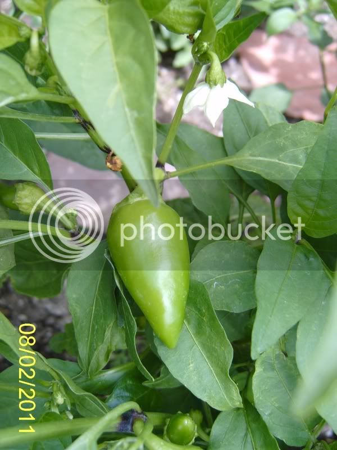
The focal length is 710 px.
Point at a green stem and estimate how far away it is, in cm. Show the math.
Location: (178, 115)
Edge pixels: (160, 162), (197, 64)
Size in the image = √((197 - 160)² + (162 - 64)²) = 105 px
Real size ≈ 4.0 cm
Distance = focal length × real size / size in the image = 710 × 4.0 / 105 = 27.0 cm
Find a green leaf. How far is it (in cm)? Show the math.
Location: (92, 310)
Edge pixels: (95, 373), (98, 246)
Size in the image = √((98 - 95)² + (373 - 246)²) = 127 px
Real size ≈ 5.1 cm
Distance = focal length × real size / size in the image = 710 × 5.1 / 127 = 28.5 cm
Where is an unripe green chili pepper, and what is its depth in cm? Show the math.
Location: (152, 261)
Edge pixels: (133, 192), (174, 346)
Size in the image = √((174 - 133)² + (346 - 192)²) = 159 px
Real size ≈ 5.8 cm
Distance = focal length × real size / size in the image = 710 × 5.8 / 159 = 25.9 cm
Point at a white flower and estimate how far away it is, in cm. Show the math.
Location: (213, 99)
Edge pixels: (183, 104), (243, 94)
Size in the image = √((243 - 183)² + (104 - 94)²) = 61 px
Real size ≈ 2.2 cm
Distance = focal length × real size / size in the image = 710 × 2.2 / 61 = 25.6 cm
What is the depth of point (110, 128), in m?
0.204
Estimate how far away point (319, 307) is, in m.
0.258
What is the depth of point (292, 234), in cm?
27.7
